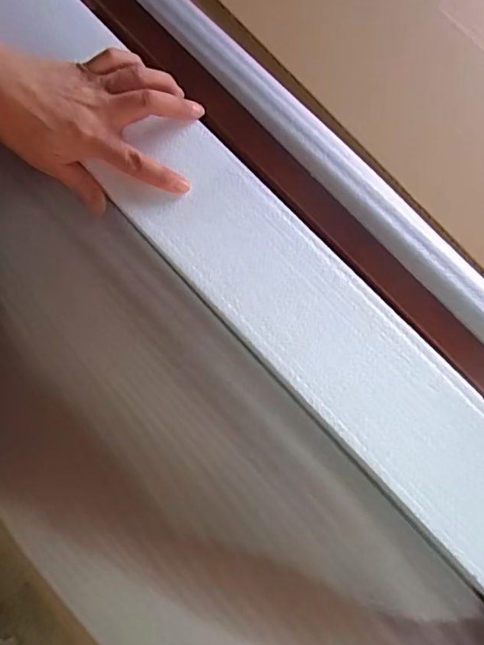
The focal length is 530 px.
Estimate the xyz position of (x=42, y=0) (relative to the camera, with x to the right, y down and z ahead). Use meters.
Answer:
(-0.166, -0.269, 0.418)

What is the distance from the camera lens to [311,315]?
395mm

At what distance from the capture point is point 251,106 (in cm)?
42.6

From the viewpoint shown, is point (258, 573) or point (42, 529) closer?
point (258, 573)

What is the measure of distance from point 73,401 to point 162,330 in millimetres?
142

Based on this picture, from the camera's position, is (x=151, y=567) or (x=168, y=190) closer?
(x=168, y=190)

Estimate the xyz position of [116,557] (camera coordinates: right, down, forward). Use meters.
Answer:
(-0.109, 0.200, 0.479)

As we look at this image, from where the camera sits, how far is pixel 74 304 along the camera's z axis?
1.585ft

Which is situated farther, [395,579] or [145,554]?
[145,554]

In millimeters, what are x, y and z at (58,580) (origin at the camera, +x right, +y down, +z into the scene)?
(-170, 235, 517)

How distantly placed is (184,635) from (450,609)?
21.5cm

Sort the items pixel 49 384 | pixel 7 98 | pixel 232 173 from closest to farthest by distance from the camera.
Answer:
1. pixel 7 98
2. pixel 232 173
3. pixel 49 384

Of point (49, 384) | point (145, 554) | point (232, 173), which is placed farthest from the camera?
point (49, 384)

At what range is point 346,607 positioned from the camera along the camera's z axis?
0.395 meters

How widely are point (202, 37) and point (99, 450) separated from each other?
0.374 metres

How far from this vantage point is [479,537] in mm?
372

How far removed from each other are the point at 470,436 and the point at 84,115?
363 mm

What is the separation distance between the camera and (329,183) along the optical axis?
42.7cm

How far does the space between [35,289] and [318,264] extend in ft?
0.906

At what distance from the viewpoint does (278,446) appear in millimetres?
396

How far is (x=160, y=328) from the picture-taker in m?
0.414

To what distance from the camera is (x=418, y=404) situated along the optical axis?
1.265ft

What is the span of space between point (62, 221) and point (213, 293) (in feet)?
0.429
